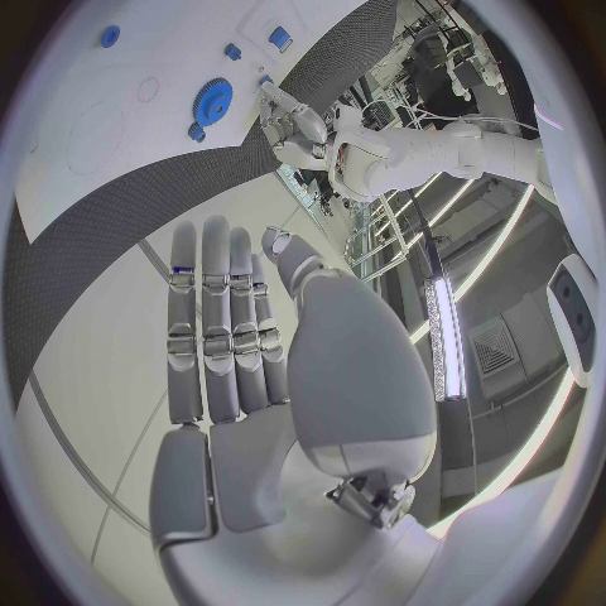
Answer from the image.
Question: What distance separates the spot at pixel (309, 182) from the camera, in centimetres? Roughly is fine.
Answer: 183cm.

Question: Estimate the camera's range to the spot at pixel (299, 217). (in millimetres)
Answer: 1350mm.

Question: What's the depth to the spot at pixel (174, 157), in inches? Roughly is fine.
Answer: 7in.

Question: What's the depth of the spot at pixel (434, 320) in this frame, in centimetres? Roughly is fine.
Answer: 52cm.

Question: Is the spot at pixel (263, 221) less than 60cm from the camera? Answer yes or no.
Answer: No.

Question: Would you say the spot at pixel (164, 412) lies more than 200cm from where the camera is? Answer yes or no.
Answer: No.

